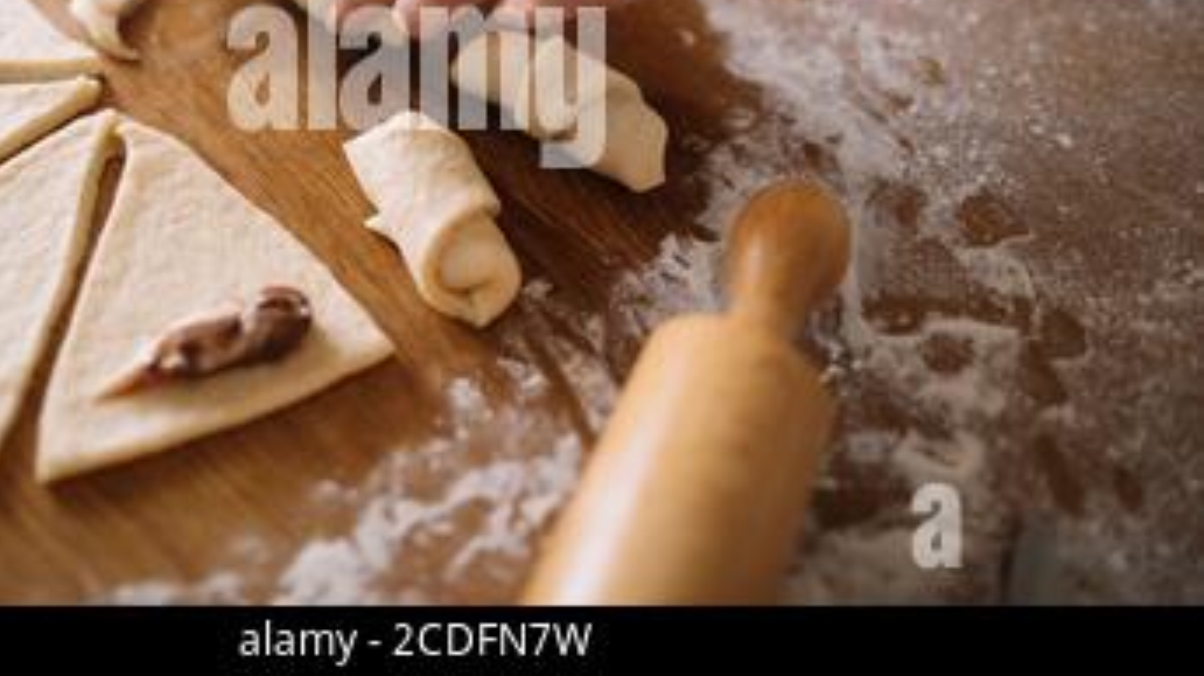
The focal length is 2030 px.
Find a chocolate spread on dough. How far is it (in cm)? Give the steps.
Position in the image: (222, 341)
Edge pixels: (106, 390), (309, 306)
Apparent span = √((309 − 106)² + (390 − 306)²) = 220 px
True span ≈ 6.1 cm
Distance from the camera = focal length × true span ÷ apparent span = 2030 × 6.1 ÷ 220 = 56.3 cm
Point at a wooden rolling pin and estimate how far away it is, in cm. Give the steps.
Position in the image: (712, 432)
Edge pixels: (628, 600), (827, 194)
Apparent span = √((827 − 628)² + (600 − 194)²) = 452 px
True span ≈ 11.5 cm
Distance from the camera = focal length × true span ÷ apparent span = 2030 × 11.5 ÷ 452 = 51.6 cm
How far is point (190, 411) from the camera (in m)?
0.56
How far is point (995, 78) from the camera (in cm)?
67.4
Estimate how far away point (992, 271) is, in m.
0.61
